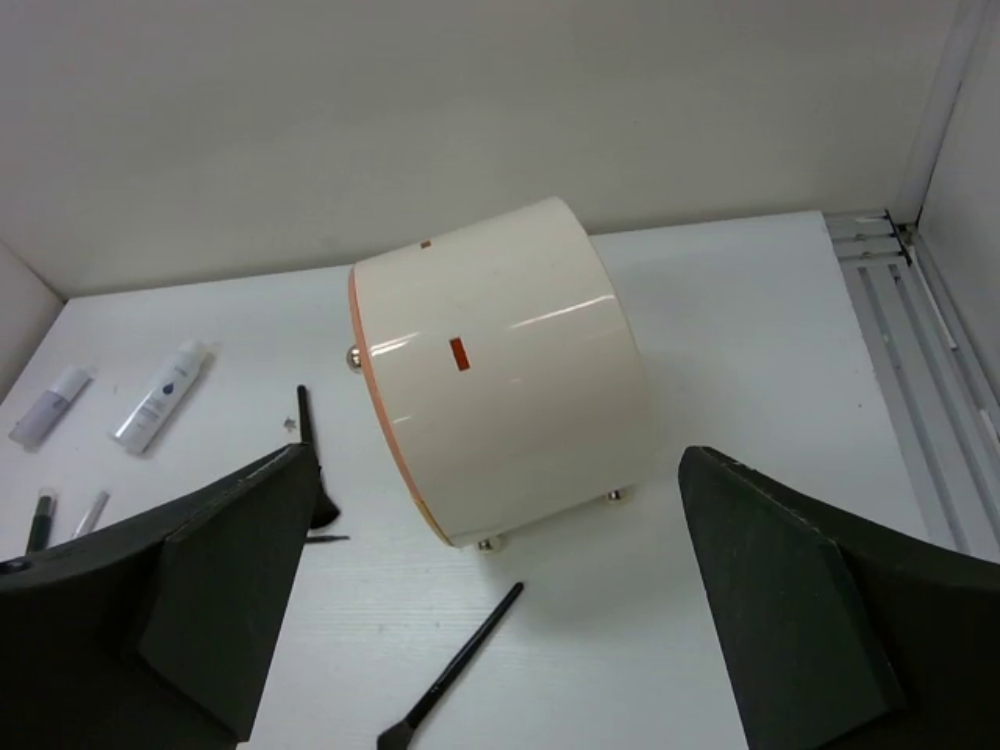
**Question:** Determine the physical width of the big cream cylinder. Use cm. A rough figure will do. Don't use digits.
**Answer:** Seventeen centimetres

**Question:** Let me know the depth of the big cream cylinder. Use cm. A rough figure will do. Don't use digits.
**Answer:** Thirty-nine centimetres

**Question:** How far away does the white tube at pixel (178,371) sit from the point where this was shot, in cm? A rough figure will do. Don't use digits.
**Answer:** Seventy-six centimetres

